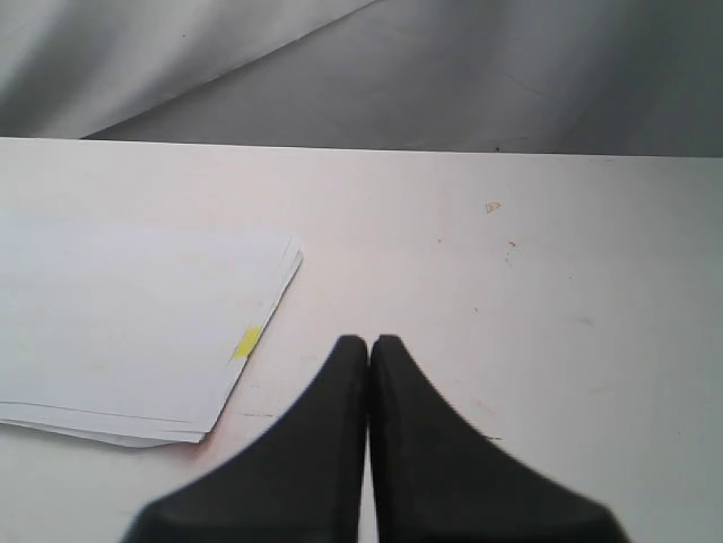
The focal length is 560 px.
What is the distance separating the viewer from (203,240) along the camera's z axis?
50.0cm

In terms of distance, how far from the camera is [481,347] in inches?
14.94

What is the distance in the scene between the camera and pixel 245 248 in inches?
19.14

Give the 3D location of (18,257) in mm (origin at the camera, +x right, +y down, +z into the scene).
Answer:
(-292, 7, 479)

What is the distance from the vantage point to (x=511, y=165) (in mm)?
624

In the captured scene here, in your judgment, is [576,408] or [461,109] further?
[461,109]

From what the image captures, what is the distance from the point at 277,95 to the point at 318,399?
0.890 metres

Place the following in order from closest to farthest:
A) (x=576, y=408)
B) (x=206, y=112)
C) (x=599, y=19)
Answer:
(x=576, y=408)
(x=599, y=19)
(x=206, y=112)

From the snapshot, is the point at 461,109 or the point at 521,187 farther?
the point at 461,109

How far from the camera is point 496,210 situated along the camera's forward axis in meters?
0.537

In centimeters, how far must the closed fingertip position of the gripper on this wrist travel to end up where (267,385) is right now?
24.8

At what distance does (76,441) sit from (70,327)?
107 mm

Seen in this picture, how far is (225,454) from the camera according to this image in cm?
31.2

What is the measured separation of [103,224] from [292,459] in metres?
0.516

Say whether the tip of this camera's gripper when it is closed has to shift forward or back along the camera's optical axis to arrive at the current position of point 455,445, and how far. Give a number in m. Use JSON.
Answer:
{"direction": "back", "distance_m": 0.046}

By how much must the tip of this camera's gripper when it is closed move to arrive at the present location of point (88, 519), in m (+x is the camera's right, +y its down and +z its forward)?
(-0.138, 0.101, 0.161)

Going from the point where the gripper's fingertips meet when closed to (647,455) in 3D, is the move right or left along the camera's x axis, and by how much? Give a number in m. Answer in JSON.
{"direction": "right", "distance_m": 0.155}

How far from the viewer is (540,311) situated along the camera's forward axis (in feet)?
1.346

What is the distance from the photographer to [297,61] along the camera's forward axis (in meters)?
0.888

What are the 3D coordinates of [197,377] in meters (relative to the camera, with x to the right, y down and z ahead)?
(-0.105, 0.082, 0.359)

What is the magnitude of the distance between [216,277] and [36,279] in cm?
14.3

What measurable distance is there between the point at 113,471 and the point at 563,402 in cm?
26.0

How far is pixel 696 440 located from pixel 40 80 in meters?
1.018

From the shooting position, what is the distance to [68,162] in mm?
653

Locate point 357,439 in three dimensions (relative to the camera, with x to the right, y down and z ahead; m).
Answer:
(0.000, 0.027, 0.079)

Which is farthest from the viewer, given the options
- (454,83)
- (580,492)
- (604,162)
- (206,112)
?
(206,112)

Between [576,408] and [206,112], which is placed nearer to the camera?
[576,408]
